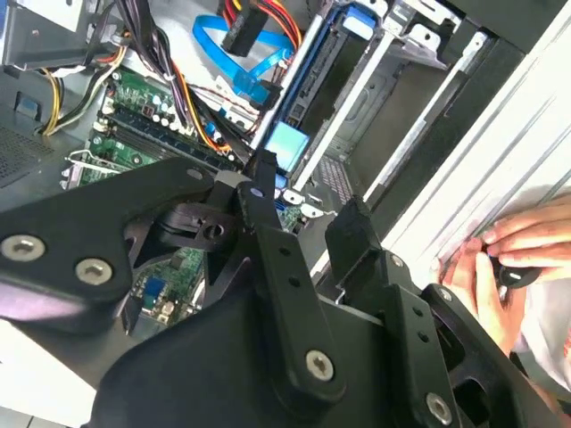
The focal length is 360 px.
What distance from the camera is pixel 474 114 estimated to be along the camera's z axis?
0.194 metres

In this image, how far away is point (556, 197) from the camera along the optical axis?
15.98 inches

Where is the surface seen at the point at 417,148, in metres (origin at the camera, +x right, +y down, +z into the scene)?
(0.077, -0.037, 0.205)

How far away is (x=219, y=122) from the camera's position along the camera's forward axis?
301 millimetres

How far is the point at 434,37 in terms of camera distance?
19.1 centimetres

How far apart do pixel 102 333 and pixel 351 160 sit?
328mm

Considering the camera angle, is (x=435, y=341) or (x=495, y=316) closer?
(x=435, y=341)

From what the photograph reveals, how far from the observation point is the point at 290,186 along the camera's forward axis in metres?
0.238

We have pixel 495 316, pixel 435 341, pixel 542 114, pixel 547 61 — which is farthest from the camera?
pixel 495 316

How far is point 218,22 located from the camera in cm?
21.0

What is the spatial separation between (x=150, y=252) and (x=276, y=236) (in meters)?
0.035

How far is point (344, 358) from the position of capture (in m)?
0.074

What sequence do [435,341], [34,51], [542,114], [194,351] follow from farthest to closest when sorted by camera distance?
[542,114]
[34,51]
[435,341]
[194,351]

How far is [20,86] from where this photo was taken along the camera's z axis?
352 millimetres

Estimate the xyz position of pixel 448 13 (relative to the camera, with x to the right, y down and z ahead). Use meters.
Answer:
(0.083, -0.100, 0.177)

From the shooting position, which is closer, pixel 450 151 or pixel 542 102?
pixel 450 151

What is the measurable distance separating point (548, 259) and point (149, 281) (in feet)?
1.465

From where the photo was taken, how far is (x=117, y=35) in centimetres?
29.4

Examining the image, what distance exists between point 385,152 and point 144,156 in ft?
0.807

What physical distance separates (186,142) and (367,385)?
1.052 feet

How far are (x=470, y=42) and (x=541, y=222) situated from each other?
0.283m

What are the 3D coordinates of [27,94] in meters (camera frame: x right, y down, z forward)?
(-0.260, -0.120, 0.355)

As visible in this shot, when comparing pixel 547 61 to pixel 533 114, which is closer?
pixel 547 61
